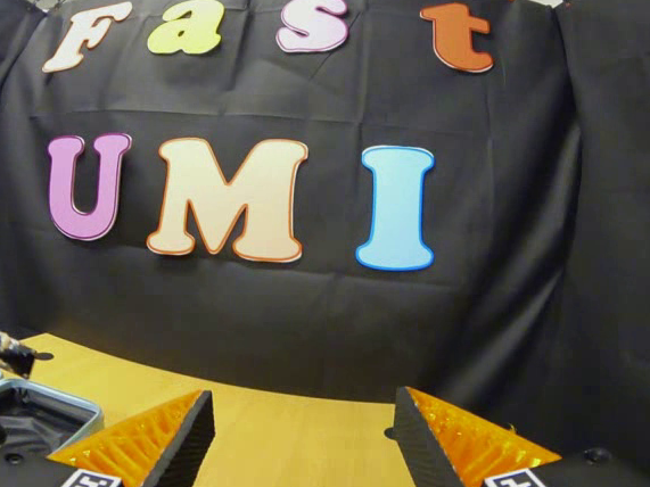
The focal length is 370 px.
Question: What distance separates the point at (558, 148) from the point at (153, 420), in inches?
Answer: 38.9 in.

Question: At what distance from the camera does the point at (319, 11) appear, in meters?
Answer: 0.850 m.

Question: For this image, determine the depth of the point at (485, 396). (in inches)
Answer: 31.7 in.

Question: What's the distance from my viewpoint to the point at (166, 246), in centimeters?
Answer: 82.7 cm.

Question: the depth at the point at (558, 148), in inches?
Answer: 30.0 in.

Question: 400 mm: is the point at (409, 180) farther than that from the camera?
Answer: Yes.

